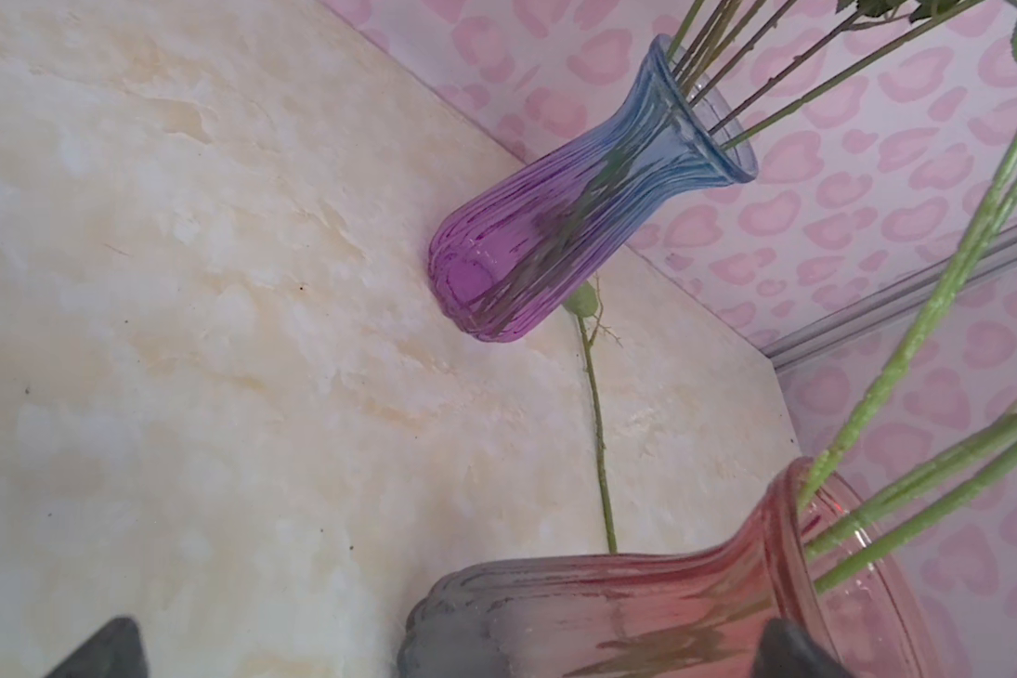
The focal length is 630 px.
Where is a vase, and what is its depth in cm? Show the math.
Location: (574, 668)
Edge pixels: (397, 662), (916, 605)
Size in pixels = √((916 - 397)² + (662 - 605)²) = 522 px
Actual size ≈ 22.6 cm
Distance = focal length · actual size / size in pixels = 630 · 22.6 / 522 = 27.3 cm
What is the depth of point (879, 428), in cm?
83.1
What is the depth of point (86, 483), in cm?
26.9
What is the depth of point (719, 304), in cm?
89.4
